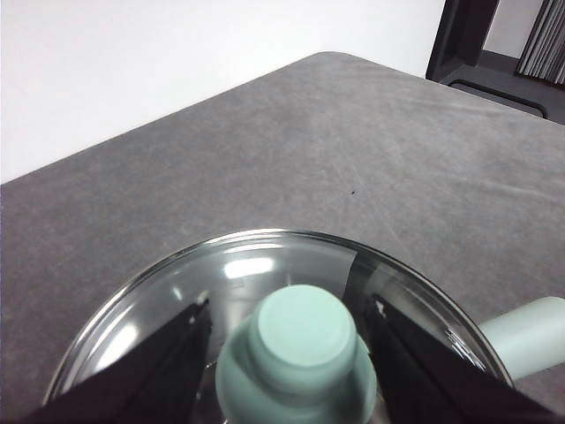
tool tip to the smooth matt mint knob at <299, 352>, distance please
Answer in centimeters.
2.2 centimeters

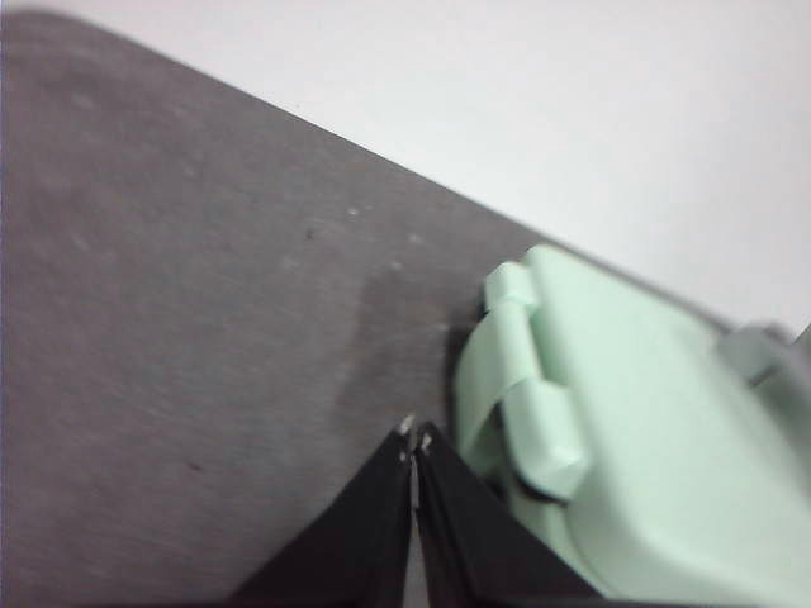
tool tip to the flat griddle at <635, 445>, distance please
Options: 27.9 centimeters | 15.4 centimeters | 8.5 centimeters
15.4 centimeters

